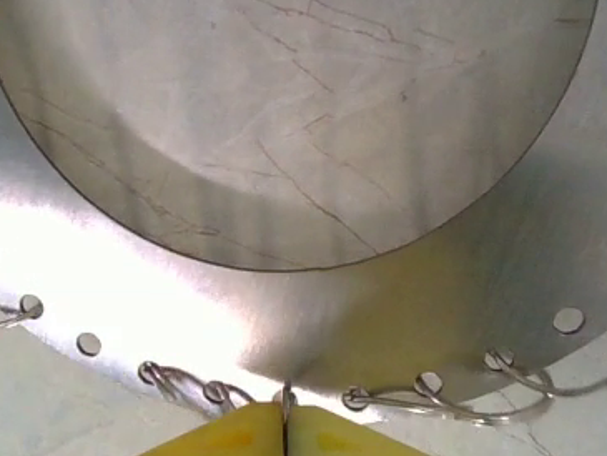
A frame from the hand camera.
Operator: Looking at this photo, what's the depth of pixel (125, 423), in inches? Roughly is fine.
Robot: 5
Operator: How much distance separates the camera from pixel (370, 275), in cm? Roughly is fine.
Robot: 11
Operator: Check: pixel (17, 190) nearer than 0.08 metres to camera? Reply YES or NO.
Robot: NO
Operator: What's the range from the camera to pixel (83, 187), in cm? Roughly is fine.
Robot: 11
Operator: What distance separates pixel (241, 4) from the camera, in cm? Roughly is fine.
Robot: 10
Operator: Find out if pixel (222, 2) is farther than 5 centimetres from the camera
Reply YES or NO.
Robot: YES
